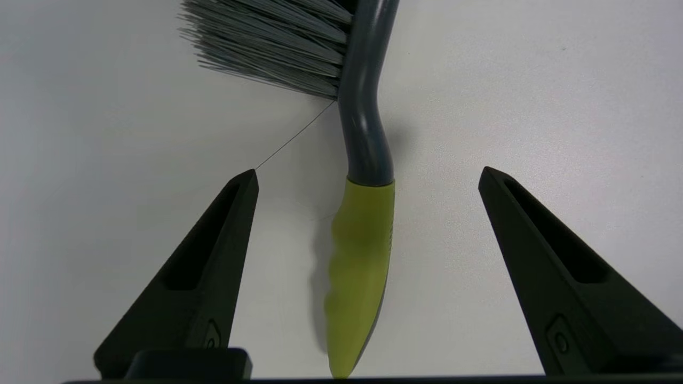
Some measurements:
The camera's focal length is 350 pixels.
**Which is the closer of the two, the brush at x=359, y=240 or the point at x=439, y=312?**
brush at x=359, y=240

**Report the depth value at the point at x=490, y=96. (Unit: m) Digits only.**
0.162

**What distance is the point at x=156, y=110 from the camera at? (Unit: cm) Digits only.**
17.3

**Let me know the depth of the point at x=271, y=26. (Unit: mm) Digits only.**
132

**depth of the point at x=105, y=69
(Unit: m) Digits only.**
0.169

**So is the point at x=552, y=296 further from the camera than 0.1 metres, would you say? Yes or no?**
no

